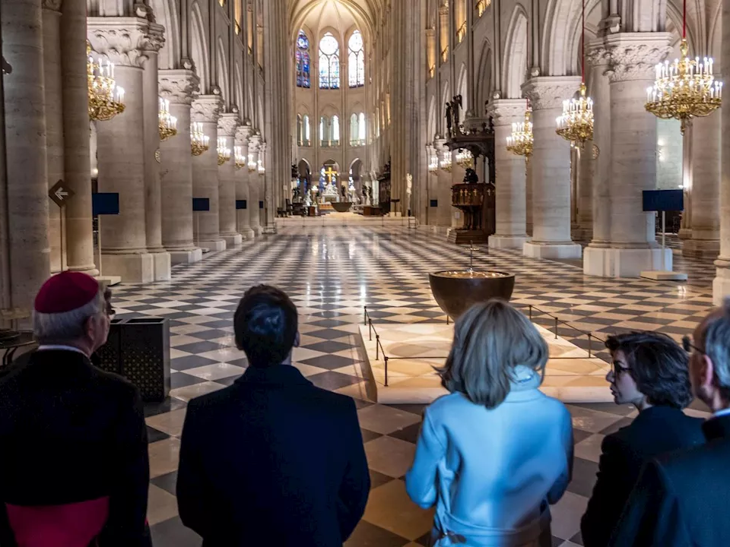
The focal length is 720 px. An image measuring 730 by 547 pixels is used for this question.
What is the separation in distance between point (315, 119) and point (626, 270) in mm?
64415

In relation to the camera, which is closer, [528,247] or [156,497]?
[156,497]

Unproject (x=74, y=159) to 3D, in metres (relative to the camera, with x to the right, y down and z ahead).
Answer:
(-4.01, -1.57, 9.81)

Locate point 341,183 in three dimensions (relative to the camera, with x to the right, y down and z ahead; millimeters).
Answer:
(-2471, -9483, 76305)

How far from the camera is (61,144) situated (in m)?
9.66

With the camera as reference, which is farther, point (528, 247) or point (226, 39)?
point (226, 39)

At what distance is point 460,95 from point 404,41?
64.3 ft

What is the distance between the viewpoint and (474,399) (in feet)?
7.30

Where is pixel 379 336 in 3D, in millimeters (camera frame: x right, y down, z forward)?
(162, 711, 8142)

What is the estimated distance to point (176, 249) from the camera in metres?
18.0

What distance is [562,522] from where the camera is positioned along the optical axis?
3.77 meters

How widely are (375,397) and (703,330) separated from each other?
453cm

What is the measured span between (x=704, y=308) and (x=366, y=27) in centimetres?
6854

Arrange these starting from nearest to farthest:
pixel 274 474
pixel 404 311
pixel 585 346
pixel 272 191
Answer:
pixel 274 474, pixel 585 346, pixel 404 311, pixel 272 191

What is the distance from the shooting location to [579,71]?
19.6m

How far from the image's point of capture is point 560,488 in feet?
7.84

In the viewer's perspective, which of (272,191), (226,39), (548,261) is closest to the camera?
(548,261)

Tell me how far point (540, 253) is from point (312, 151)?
58.6 m

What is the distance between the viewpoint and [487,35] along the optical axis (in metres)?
25.5

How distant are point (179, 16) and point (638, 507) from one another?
18033 mm

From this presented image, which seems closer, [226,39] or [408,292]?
[408,292]

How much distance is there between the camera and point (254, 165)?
111ft

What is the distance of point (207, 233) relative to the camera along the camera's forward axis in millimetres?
22213
